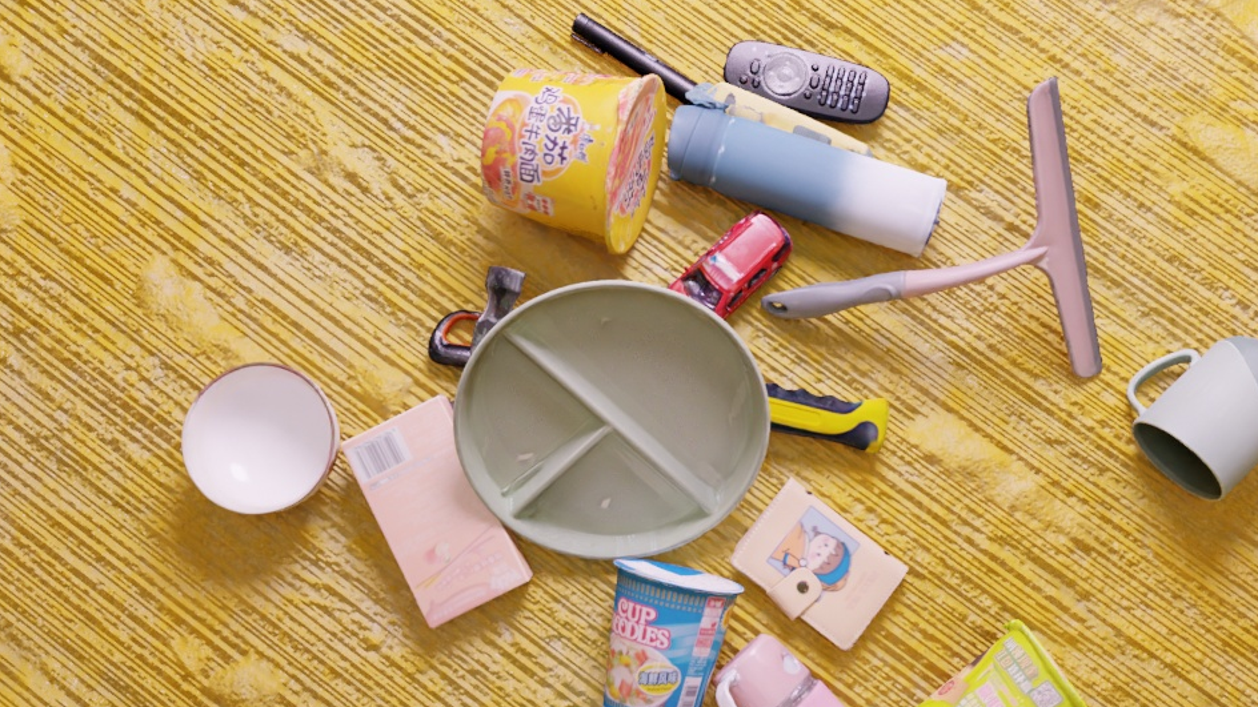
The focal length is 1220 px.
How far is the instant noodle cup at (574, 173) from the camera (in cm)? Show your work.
Edge pixels: (480, 161), (663, 161)
Real size across the line of sight ~ 14.0 cm
Size in the image = 663 - 480 = 183 px
Depth = focal length * real size / size in the image = 1220 * 14.0 / 183 = 93.3 cm
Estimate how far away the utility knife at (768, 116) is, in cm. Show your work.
Edge pixels: (687, 92), (869, 146)
Real size across the line of sight ~ 15.3 cm
Size in the image = sqrt((869 - 687)**2 + (146 - 92)**2) = 190 px
Depth = focal length * real size / size in the image = 1220 * 15.3 / 190 = 98.2 cm
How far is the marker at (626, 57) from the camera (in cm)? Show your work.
Edge pixels: (572, 22), (687, 91)
Real size across the line of sight ~ 11.0 cm
Size in the image = sqrt((687 - 572)**2 + (91 - 22)**2) = 134 px
Depth = focal length * real size / size in the image = 1220 * 11.0 / 134 = 100.1 cm
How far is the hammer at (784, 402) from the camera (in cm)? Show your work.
Edge pixels: (486, 294), (885, 433)
Real size across the line of sight ~ 32.3 cm
Size in the image = sqrt((885 - 486)**2 + (433 - 294)**2) = 423 px
Depth = focal length * real size / size in the image = 1220 * 32.3 / 423 = 93.2 cm
